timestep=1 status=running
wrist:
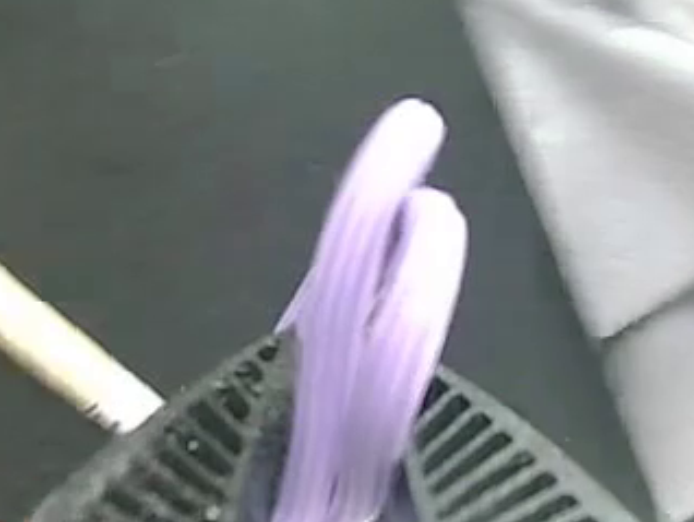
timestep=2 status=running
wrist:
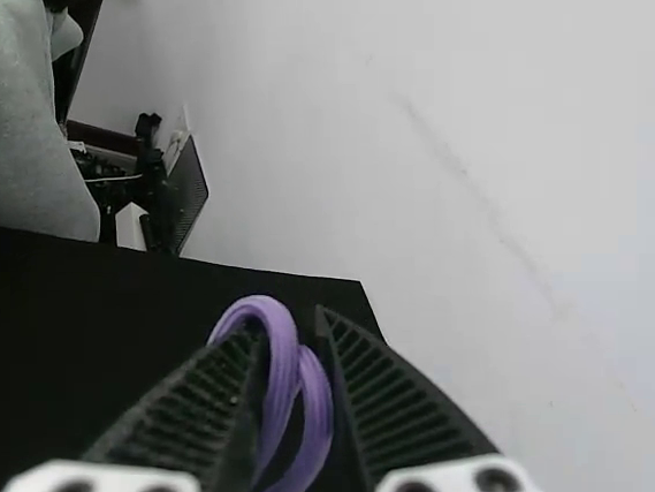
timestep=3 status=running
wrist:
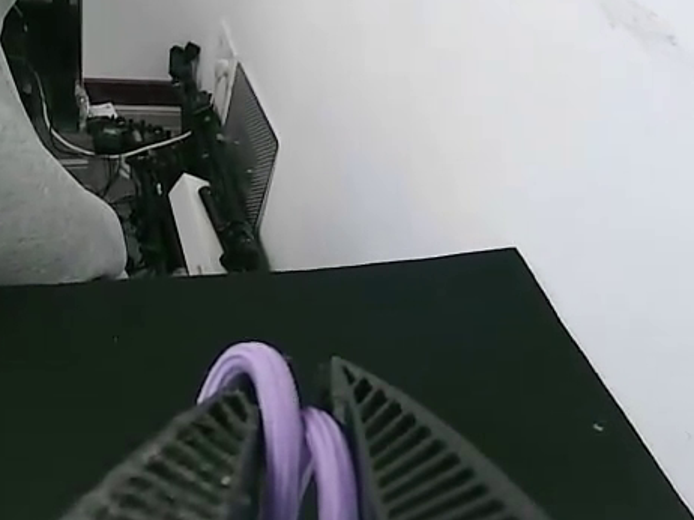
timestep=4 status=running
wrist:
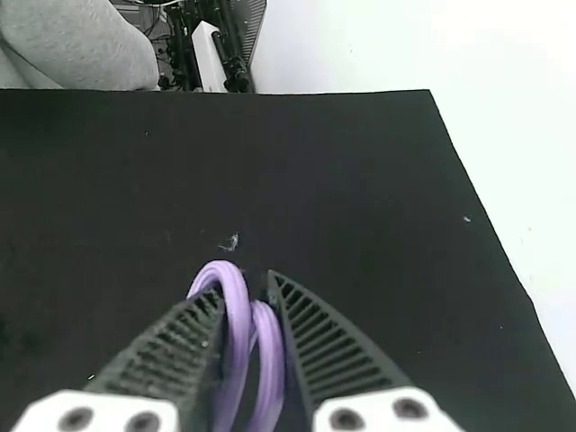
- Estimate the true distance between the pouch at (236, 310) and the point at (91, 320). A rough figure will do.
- around 10 inches
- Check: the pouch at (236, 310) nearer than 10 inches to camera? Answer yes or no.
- yes
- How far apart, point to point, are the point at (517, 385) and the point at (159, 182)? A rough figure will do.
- around 14 inches
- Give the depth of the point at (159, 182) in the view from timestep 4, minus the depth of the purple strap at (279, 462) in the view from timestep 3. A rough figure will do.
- 10 inches
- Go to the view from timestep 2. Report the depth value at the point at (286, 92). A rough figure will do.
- around 34 inches
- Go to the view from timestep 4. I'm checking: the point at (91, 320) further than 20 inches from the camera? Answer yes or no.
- no
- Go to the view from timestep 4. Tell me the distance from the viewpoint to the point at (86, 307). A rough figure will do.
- around 12 inches
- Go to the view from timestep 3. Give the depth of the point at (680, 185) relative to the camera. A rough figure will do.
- around 16 inches
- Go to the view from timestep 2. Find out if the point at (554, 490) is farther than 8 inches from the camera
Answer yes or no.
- yes
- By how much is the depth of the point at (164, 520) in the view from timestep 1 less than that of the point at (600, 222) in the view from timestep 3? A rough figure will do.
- 15 inches
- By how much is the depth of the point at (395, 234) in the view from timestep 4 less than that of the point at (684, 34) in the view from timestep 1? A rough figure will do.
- 4 inches
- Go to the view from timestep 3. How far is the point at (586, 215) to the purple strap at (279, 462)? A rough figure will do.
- around 17 inches
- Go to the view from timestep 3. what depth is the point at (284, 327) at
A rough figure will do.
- around 19 inches
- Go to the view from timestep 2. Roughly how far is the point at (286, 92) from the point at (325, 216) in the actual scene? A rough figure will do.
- around 10 inches
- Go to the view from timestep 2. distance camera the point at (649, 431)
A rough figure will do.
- around 15 inches
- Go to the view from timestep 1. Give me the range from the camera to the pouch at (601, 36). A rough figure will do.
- around 20 inches
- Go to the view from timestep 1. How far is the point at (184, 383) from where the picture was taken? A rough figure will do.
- around 15 inches
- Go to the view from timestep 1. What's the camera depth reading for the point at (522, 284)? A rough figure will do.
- around 20 inches
